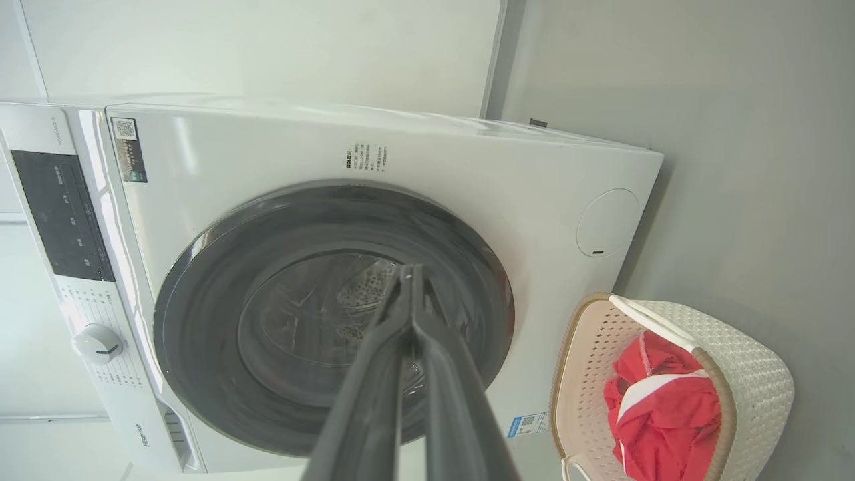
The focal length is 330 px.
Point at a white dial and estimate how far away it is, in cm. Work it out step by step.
Location: (96, 343)
Edge pixels: (82, 330), (112, 359)
Span in pixels = sqrt((112 - 82)**2 + (359 - 330)**2) = 42 px
Actual span ~ 5.6 cm
Depth = focal length * actual span / span in pixels = 330 * 5.6 / 42 = 44.0 cm
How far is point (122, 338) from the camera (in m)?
0.460
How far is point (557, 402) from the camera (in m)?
0.540
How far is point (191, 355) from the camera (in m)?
0.428
